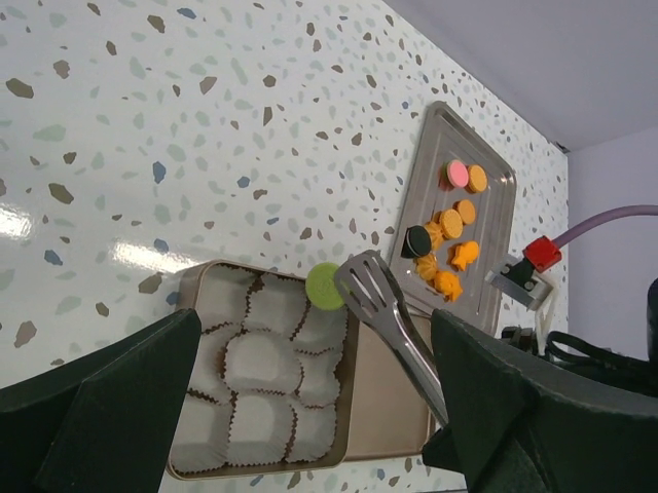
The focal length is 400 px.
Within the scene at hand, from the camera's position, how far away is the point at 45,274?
12.79 inches

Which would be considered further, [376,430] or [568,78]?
[568,78]

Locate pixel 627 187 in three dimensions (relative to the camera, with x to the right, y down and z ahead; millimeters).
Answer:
(638, -136, 866)

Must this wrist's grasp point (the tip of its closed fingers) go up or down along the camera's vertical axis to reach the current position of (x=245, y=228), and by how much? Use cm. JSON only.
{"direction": "up", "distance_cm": 4.8}

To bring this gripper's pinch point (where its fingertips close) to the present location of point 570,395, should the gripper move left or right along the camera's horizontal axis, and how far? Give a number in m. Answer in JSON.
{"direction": "right", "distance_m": 0.049}

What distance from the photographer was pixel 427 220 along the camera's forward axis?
614 millimetres

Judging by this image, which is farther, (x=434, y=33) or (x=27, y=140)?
(x=434, y=33)

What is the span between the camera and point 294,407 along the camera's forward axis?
16.28 inches

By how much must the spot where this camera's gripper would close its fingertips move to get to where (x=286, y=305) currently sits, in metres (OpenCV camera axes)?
(-0.044, 0.034, 0.275)

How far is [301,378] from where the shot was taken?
1.391 feet

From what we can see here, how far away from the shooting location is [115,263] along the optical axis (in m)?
0.357

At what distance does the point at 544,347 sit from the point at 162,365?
0.817ft

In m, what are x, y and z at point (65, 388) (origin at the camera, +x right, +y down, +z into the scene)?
(-0.052, 0.027, 0.077)

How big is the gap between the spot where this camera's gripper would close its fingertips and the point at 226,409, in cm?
27.6

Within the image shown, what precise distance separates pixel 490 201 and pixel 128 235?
598 millimetres

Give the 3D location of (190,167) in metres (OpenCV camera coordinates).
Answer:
(-0.148, -0.084, 0.408)

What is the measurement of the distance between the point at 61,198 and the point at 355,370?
32.4 cm

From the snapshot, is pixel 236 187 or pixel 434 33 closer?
pixel 236 187

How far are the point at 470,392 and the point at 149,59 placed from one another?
1.416 ft

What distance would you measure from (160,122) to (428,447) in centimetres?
38.4

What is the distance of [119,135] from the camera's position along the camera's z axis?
0.372m

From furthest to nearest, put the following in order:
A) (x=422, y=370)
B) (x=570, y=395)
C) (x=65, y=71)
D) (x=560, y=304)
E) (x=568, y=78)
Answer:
(x=560, y=304) → (x=568, y=78) → (x=65, y=71) → (x=422, y=370) → (x=570, y=395)

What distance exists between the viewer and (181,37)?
1.378 ft

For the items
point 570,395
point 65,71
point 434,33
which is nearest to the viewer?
point 570,395

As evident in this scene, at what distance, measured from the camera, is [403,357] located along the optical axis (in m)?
0.330

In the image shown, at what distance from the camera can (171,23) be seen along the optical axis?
0.415m

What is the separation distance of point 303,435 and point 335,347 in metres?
0.097
